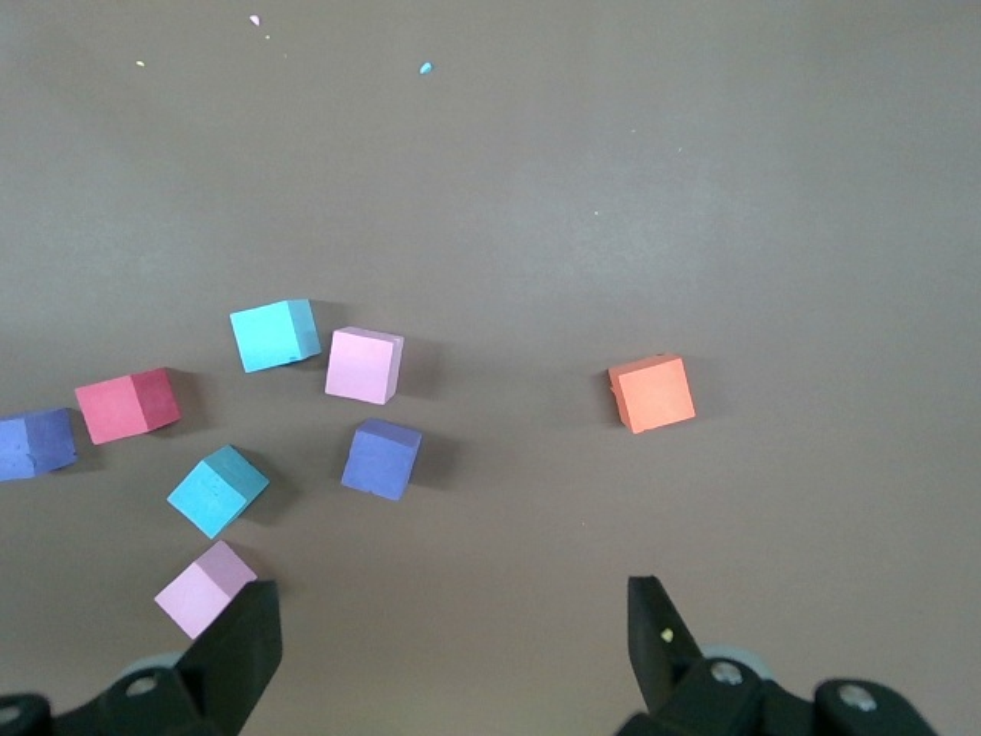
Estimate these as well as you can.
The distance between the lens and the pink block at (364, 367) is 0.568 m.
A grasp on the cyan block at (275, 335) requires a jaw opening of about 0.078 m.
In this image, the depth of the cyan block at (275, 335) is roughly 0.567 m.
